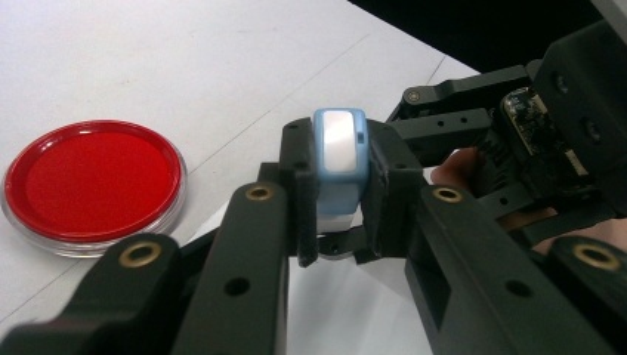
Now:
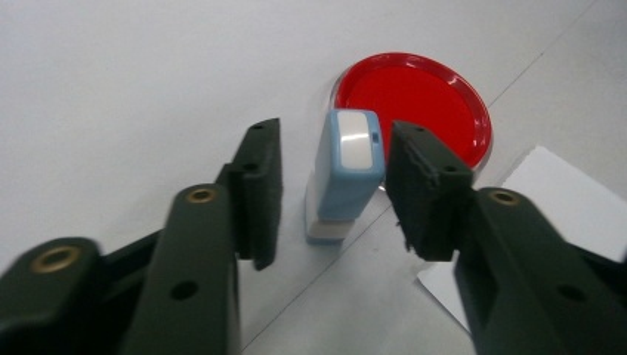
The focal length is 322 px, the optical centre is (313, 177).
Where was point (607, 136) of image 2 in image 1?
hidden
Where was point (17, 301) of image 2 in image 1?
on the gripper
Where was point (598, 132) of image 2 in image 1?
hidden
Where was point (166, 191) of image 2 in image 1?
out of view
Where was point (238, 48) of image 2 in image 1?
out of view
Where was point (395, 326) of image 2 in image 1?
out of view
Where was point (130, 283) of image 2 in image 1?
on the gripper
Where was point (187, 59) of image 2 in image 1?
out of view
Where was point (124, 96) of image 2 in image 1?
out of view
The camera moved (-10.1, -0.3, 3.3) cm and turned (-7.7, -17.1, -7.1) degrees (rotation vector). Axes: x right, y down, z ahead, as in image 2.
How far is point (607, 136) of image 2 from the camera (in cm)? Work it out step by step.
Same point in image 1: hidden, so can't triangulate
Depth by eye ≈ 17.9 cm
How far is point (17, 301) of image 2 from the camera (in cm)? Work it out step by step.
Same point in image 1: it moves with the camera, so can't triangulate
Depth by eye ≈ 4.5 cm
